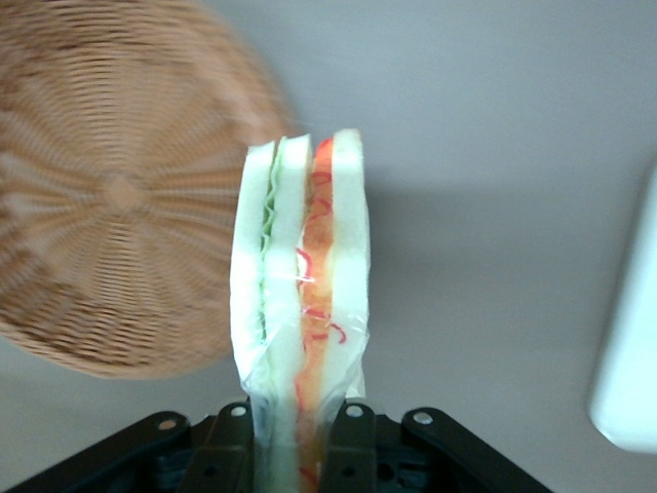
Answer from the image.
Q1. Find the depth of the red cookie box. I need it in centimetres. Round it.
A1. Not in view.

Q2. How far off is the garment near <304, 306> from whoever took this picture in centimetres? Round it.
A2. Not visible.

Q3. I want to know how far the spot at <124, 438> is from the camera. I need it in centimetres. Round it.
A3. 10

Q4. Where in the image do you see a sandwich, and how far from the camera (in centimetres)?
A4. <301, 277>, 13 centimetres

Q5. What distance is the spot at <264, 252> from the camera at in centimetres? Round it.
A5. 13

Q6. Say which is more distant from the camera: the spot at <257, 85> or the basket near <107, 200>.
A6. basket near <107, 200>

